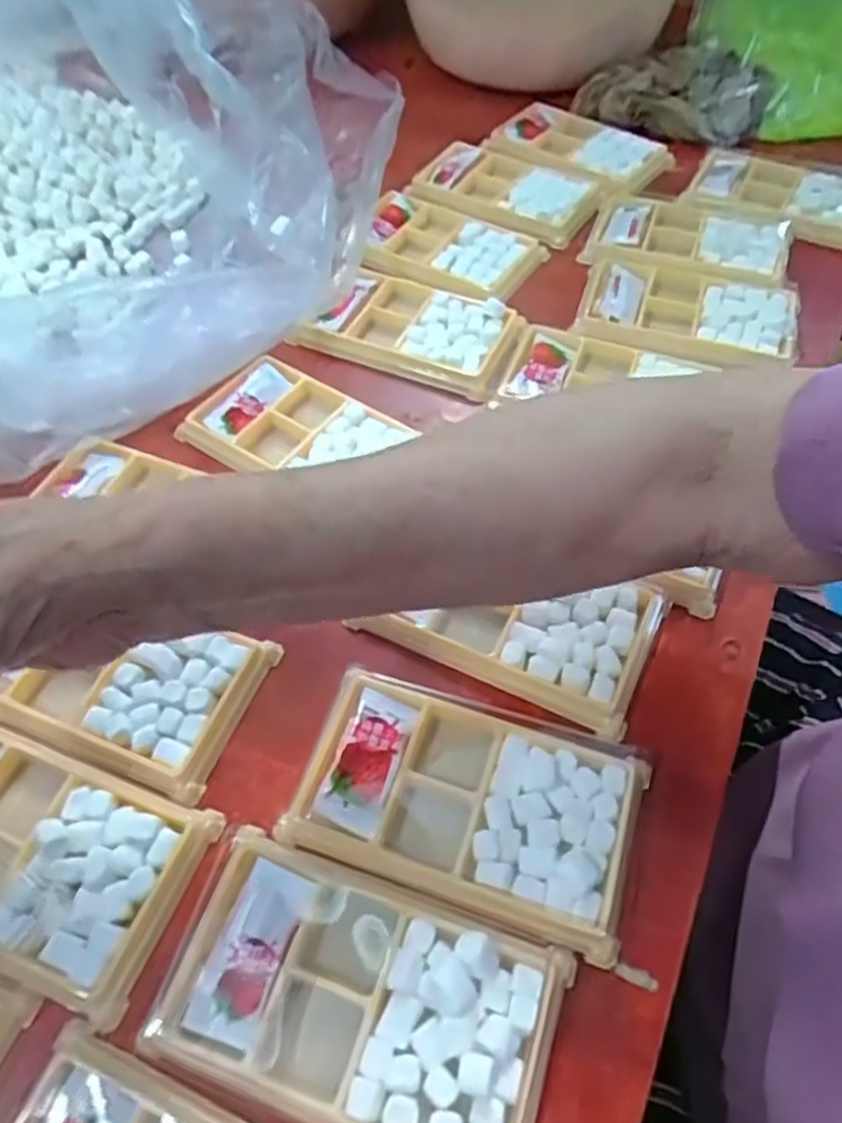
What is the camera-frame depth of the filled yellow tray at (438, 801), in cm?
29.8
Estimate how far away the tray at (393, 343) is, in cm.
46.8
